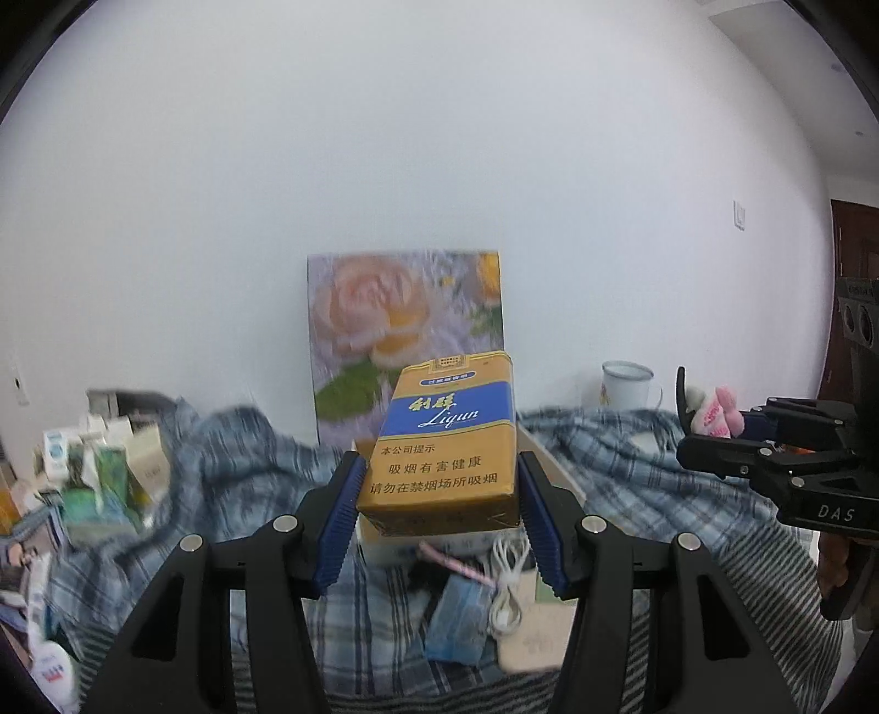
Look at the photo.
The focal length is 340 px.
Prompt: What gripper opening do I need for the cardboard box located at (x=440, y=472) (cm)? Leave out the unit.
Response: 5.0

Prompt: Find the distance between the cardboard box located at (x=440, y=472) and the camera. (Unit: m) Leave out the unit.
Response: 0.105

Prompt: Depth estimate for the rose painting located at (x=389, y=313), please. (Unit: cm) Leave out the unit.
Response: 49.5

